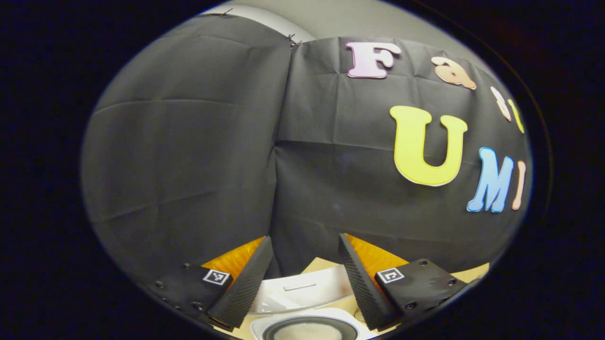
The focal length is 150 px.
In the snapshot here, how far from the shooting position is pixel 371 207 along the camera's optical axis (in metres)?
0.561

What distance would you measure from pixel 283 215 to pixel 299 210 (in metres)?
0.113

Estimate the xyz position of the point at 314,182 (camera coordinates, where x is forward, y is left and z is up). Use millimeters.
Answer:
(663, -47, -52)

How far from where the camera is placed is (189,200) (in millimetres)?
442

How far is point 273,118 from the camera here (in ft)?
2.182

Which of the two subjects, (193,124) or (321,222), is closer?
(193,124)

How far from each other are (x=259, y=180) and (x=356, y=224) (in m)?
0.490

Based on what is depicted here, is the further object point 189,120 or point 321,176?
point 321,176

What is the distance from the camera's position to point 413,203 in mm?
475

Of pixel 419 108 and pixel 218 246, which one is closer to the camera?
pixel 419 108

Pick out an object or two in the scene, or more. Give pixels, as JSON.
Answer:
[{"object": "pot", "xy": [309, 331]}, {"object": "lid", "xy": [302, 289]}]

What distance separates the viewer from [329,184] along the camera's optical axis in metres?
0.635

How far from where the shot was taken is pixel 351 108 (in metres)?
0.562

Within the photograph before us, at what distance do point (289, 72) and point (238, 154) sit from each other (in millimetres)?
585

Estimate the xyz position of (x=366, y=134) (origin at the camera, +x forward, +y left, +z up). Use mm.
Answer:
(546, -247, 173)

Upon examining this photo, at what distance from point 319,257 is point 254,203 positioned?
0.470 m

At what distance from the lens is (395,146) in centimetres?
49.7

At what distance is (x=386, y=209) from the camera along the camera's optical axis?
20.91 inches
